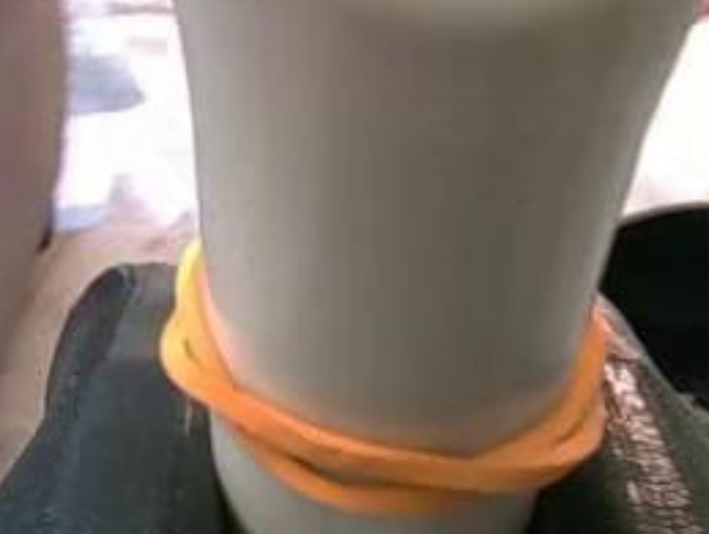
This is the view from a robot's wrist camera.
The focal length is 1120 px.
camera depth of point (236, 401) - 6.1 cm
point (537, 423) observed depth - 6.3 cm
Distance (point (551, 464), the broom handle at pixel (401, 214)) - 1.6 cm
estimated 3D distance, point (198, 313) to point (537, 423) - 2.0 cm
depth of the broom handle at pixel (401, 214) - 6.0 cm
